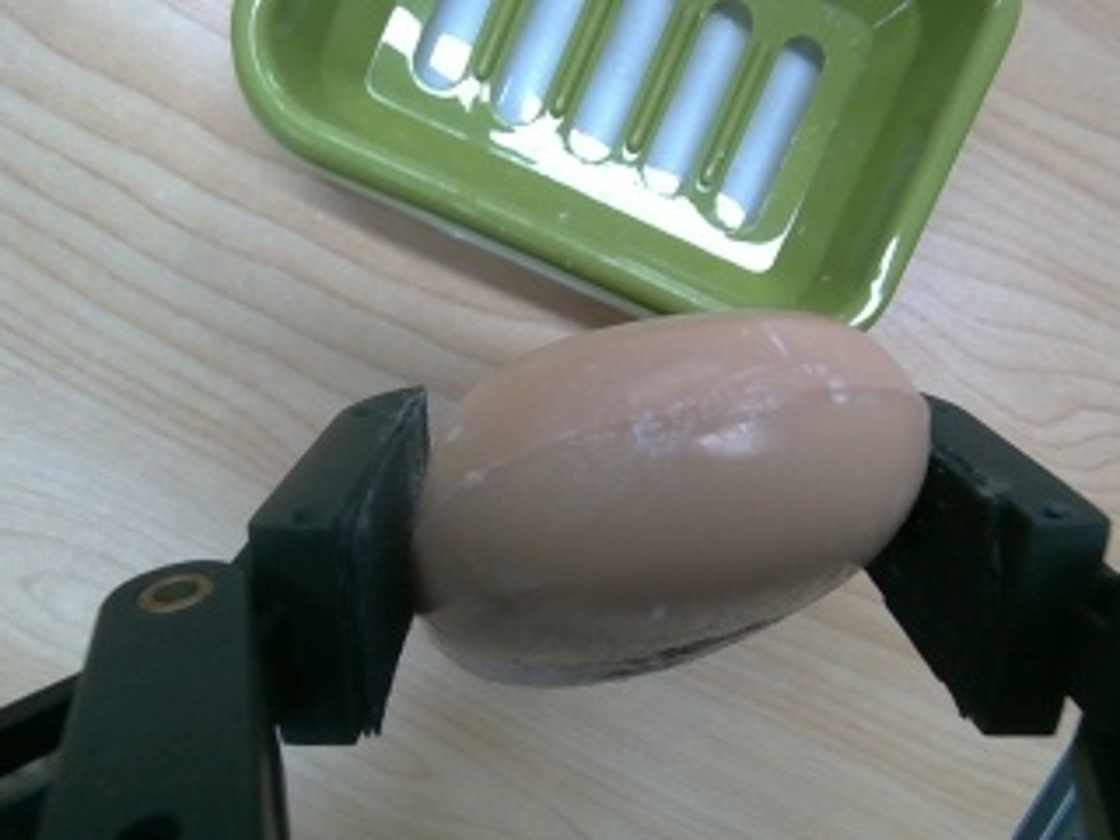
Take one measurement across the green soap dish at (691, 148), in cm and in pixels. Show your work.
True size ≈ 11.5 cm
Edges: (313, 162), (950, 162)
Size in the image = 950 − 313 = 637 px
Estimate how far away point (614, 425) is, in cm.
6.8
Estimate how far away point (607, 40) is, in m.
0.161
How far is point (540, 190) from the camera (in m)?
0.163
